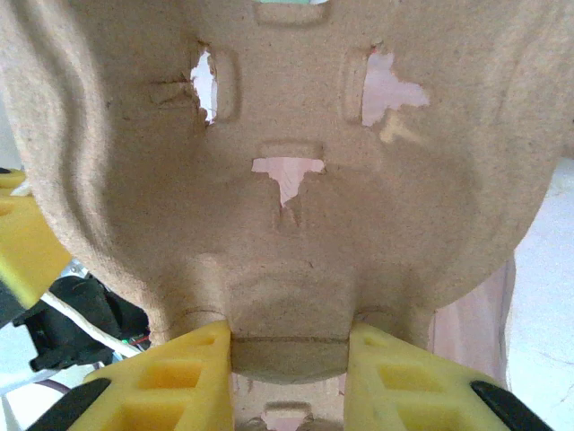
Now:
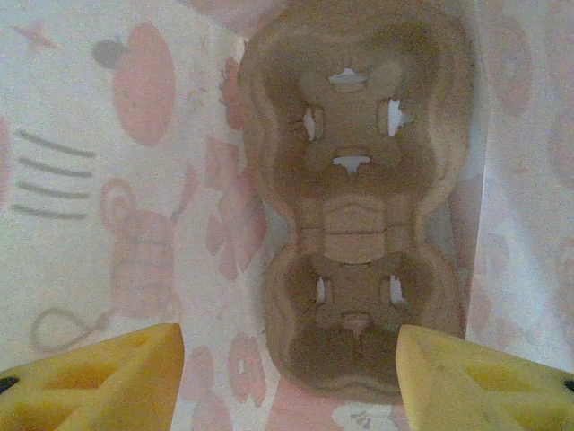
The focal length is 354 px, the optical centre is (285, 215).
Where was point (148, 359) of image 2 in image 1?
on the gripper
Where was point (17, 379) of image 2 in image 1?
on the gripper
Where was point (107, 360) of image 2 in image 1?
on the gripper
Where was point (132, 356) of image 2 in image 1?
on the gripper
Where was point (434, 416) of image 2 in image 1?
on the gripper
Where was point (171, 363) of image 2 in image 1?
on the gripper
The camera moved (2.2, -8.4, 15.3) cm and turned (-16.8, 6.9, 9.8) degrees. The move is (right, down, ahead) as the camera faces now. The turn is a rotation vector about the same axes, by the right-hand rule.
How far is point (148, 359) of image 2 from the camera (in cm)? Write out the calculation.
Same point in image 1: it moves with the camera, so can't triangulate
Depth by eye ≈ 7.3 cm
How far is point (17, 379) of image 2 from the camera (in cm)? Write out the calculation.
Same point in image 1: it moves with the camera, so can't triangulate
Depth by eye ≈ 6.4 cm
